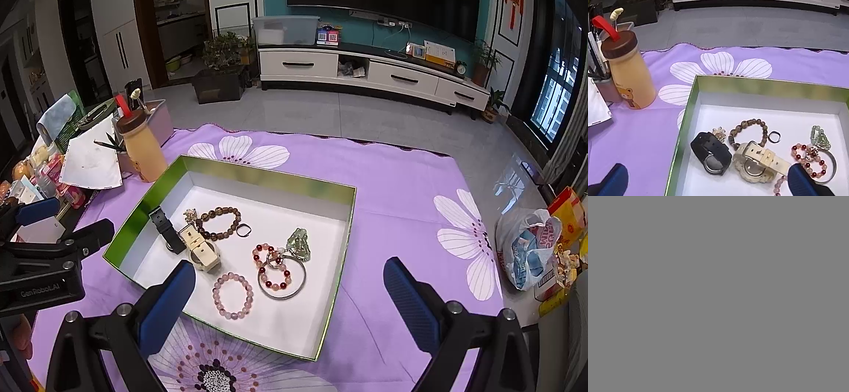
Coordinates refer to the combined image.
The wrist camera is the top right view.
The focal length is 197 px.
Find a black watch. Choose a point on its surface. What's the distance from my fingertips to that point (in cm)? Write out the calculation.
Where the fingertips would meet: pixel (706, 159), depth ≈ 13.1 cm
Black watch: pixel (711, 152), depth ≈ 23.4 cm
Forward = object depth - fingertip depth = 23.4 - 13.1 = 10.3 cm
Right of the fingertips ≈ 0.5 cm
Down from the fingertips ≈ 1.8 cm
Distance = √(forward² + right² + down²) = √(10.3² + 0.5² + 1.8²) = 10.5 cm
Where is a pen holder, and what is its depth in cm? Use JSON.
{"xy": [608, 91], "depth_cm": 34.7}
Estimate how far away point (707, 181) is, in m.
0.27
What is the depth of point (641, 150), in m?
0.31
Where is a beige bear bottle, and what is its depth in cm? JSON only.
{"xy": [629, 72], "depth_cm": 30.5}
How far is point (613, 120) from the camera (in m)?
0.35
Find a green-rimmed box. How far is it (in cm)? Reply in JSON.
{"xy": [692, 99], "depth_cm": 28.9}
